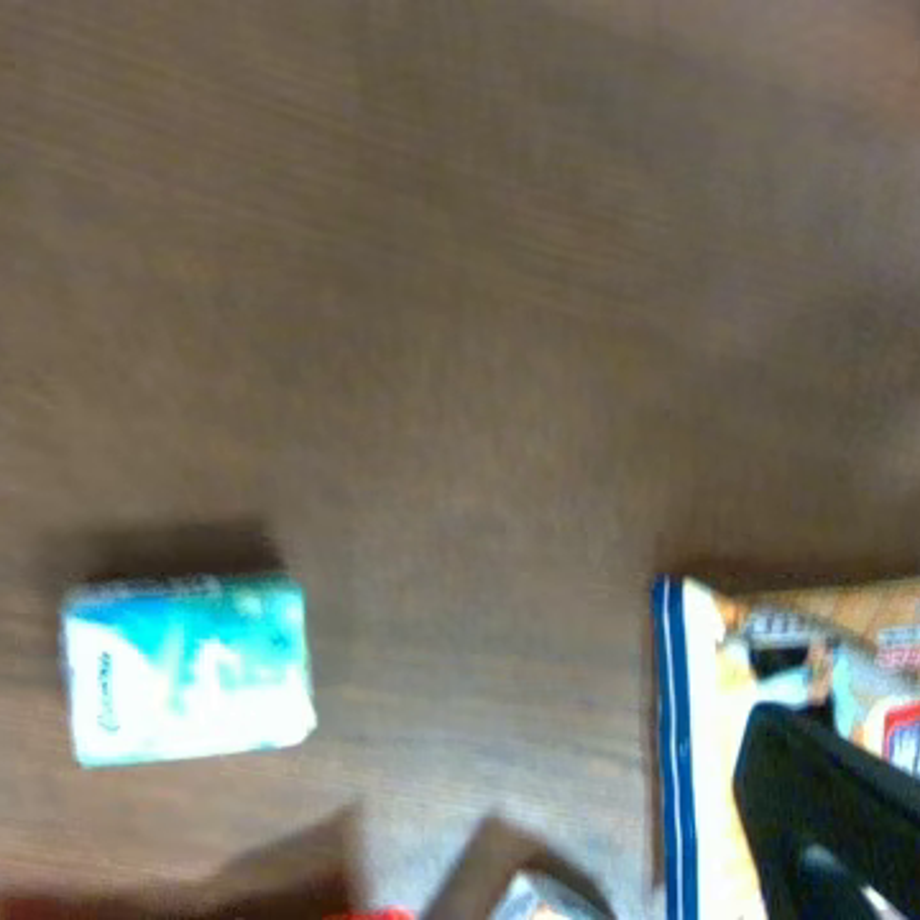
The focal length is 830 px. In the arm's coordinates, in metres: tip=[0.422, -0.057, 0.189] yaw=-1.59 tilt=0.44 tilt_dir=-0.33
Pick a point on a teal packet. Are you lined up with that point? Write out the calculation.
Teal packet: pixel (185, 650)
Where the gripper would land: (260, 538)
Gap right in the image ≈ -0.025 m
Gap up in the image ≈ -0.031 m
Image right, in the arm's axes = (cos(yaw), sin(yaw)) = (cos(-1.59), sin(-1.59)) = (-0.019, -1.000)
Image up, in the arm's axes = (-sin(yaw), cos(yaw)) = (1.000, -0.019)
Move = gap right × image right + gap up × image up = -0.025 × (-0.019, -1.000) + (-0.031) × (1.000, -0.019) = (-0.031, 0.026) m
New position = tip + move = (0.422, -0.057) + (-0.031, 0.026) = (0.391, -0.031) m
Distance to move = √((-0.031)² + 0.026²) = 0.040 m
Lined up (within 0.02 m)? 0.040 ≥ 0.02, so no
